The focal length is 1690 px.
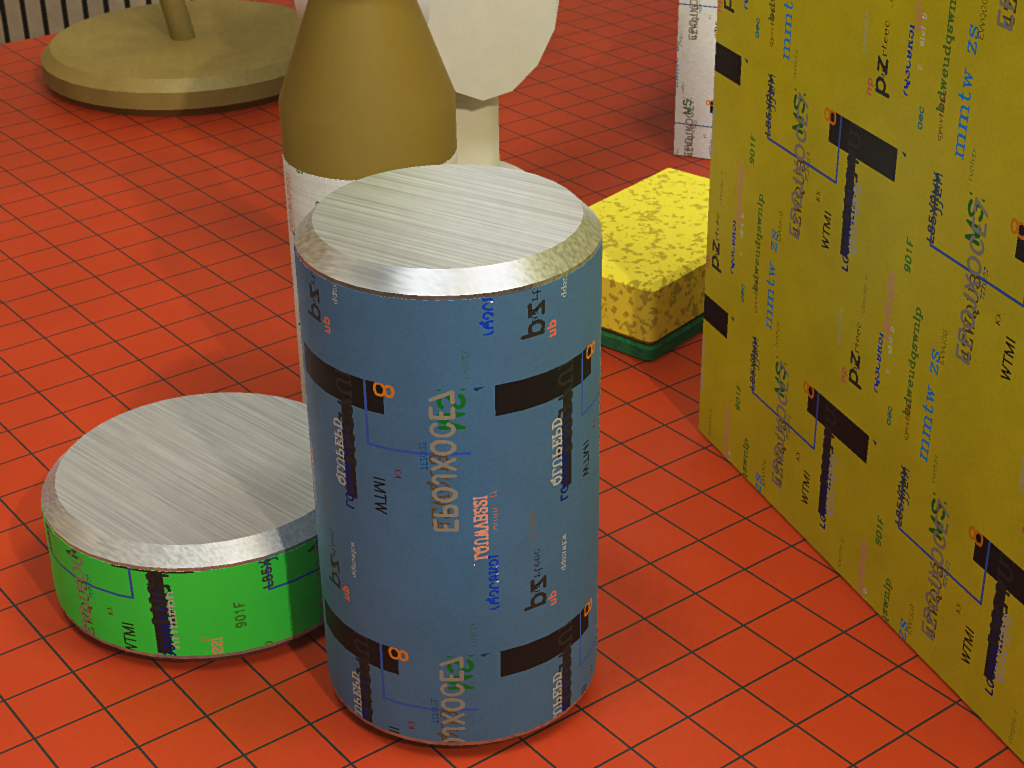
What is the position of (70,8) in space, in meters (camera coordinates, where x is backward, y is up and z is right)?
(-3.261, 0.723, -0.850)

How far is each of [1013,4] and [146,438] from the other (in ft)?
0.81

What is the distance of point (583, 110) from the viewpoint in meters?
0.79

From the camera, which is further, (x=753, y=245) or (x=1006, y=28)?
(x=753, y=245)

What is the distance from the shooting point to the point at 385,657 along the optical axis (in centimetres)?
38.2

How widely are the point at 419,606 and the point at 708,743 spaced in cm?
7.8

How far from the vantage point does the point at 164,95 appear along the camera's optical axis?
77.7 centimetres

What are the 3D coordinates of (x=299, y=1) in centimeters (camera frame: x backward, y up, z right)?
(-57.5, 13.0, -7.2)

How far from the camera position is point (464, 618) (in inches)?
14.64

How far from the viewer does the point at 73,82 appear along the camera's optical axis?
2.593 ft

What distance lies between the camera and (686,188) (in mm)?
624

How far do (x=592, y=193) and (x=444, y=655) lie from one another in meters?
0.35

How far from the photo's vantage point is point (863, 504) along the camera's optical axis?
1.423 feet

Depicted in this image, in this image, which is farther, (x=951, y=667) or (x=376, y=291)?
(x=951, y=667)

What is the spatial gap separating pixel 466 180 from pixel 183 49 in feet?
1.57

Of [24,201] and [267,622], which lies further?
[24,201]

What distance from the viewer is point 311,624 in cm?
42.7
